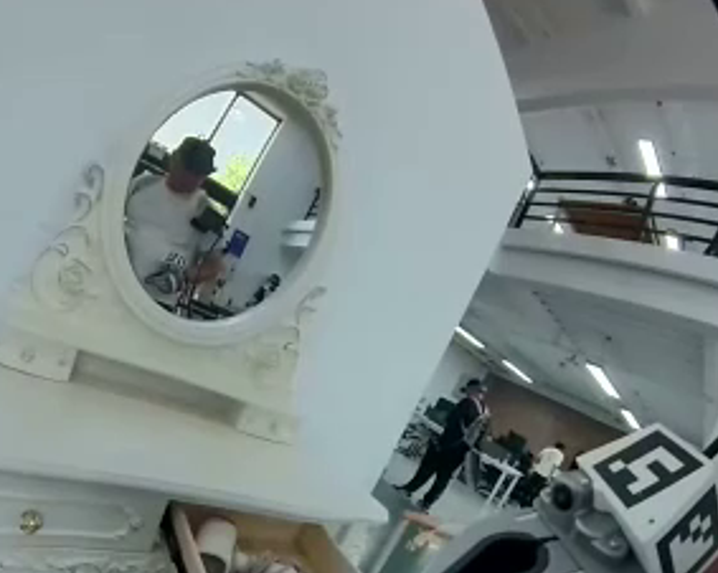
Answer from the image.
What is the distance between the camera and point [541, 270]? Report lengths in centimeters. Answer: 341.9cm.
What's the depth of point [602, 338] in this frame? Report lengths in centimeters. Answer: 401.0cm.
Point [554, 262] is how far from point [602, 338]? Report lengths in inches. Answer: 57.8in.
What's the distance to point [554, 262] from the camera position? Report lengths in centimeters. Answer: 332.7cm.
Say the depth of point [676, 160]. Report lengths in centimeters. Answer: 453.0cm.
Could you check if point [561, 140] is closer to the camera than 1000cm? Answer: Yes.
